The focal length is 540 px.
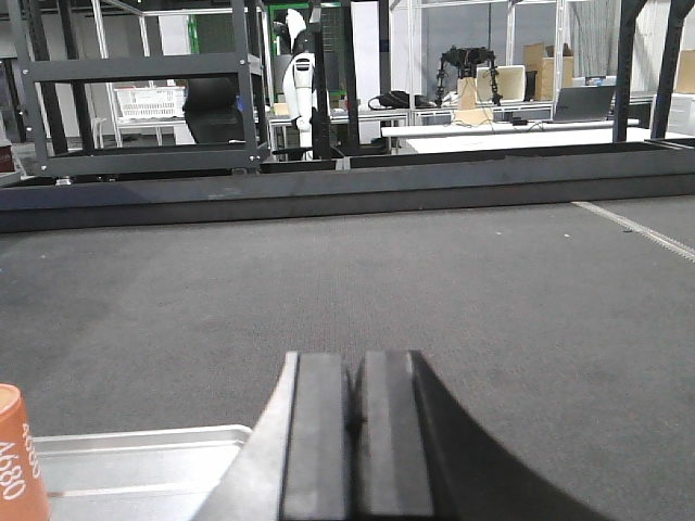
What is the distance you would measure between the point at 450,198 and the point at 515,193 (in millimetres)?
118

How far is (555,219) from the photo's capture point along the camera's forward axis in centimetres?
86.9

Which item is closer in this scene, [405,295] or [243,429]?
[243,429]

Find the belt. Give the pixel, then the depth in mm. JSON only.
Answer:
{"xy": [381, 272], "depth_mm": 686}

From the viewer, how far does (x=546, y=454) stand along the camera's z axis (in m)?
0.345

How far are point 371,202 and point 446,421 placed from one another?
89.6 centimetres

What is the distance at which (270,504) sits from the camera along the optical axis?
0.235ft

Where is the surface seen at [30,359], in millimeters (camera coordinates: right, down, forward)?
(-299, 110, 508)

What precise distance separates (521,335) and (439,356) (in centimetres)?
8.7

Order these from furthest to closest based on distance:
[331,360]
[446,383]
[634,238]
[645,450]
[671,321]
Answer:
[634,238] > [671,321] > [446,383] > [645,450] > [331,360]

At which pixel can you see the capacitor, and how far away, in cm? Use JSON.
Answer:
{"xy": [19, 457], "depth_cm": 29.7}

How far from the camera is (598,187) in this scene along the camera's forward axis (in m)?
0.970

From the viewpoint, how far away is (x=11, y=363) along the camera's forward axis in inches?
19.79

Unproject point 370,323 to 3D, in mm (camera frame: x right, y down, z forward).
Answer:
(24, 83, 545)

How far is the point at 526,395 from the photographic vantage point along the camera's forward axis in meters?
0.408

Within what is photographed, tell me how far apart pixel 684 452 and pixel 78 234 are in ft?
3.000

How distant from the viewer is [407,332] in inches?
20.55

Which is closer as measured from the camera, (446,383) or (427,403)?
(427,403)

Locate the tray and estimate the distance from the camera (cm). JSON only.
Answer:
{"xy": [142, 457], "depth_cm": 35.9}

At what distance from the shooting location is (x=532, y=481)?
0.243 feet
